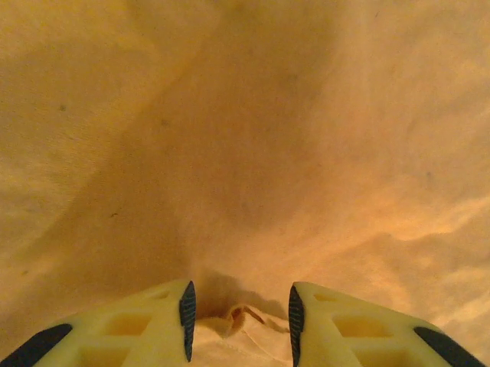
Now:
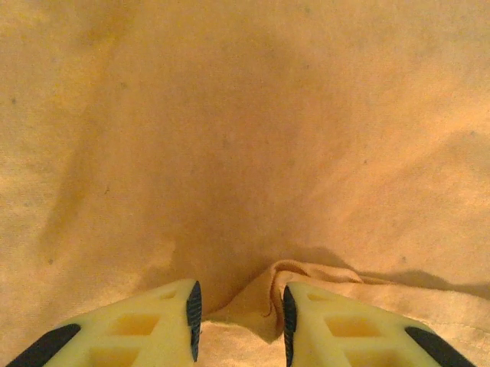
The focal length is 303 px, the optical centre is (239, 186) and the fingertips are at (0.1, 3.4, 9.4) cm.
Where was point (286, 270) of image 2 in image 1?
[248, 312]
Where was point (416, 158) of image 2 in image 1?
[355, 245]
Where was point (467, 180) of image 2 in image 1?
[378, 267]
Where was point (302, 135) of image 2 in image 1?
[295, 213]
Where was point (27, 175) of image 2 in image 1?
[46, 182]
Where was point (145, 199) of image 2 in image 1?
[147, 229]
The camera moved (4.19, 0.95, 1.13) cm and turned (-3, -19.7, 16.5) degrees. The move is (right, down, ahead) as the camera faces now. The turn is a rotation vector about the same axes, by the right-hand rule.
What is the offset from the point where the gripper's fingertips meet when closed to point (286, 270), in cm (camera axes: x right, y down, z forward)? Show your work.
Match in image 1: (248, 312)
Lens distortion: small
With the camera's turn undone = (248, 312) rotated by (3, 19.7, -16.5) degrees = (392, 281)
Disparity in x = 392 − 286 = 106 px
Pixels from centre = 392 − 239 = 153 px
Depth = (focal length × move right − pixels from centre × move ahead) / disparity = (303 × 4.19 − 153 × 1.13) / 106 = (1269.57 − 172.89) / 106 = 1096.68 / 106 = 10.3 cm
Right of the camera = (x − centre x) × depth / focal length = (286 − 239) × 10.3 / 303 = 1.6 cm
Down from the camera = (y − centre y) × depth / focal length = (270 − 186) × 10.3 / 303 = 2.9 cm
From the fingertips = (right, down, depth) − fingertips = (1.6, 2.9, 10.3) − (0.1, 3.4, 9.4) = (1.5, -0.5, 0.9) cm
If I closed now, would that point be between the fingertips? maybe
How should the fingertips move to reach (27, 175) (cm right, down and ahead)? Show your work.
Match in image 1: (46, 182)
Lens distortion: small
With the camera's turn undone = (46, 182) rotated by (3, 19.7, -16.5) degrees = (173, 202)
Disparity in x = 173 − 27 = 146 px
Pixels from centre = 173 − 239 = -66 px
Depth = (focal length × move right − pixels from centre × move ahead) / disparity = (303 × 4.19 − (-66) × 1.13) / 146 = (1269.57 − (-74.58)) / 146 = 1344.15 / 146 = 9.2 cm
Right of the camera = (x − centre x) × depth / focal length = (27 − 239) × 9.2 / 303 = -6.4 cm
Down from the camera = (y − centre y) × depth / focal length = (175 − 186) × 9.2 / 303 = -0.3 cm
From the fingertips = (right, down, depth) − fingertips = (-6.4, -0.3, 9.2) − (0.1, 3.4, 9.4) = (-6.5, -3.7, -0.2) cm
If I closed now, would that point be between the fingertips? no
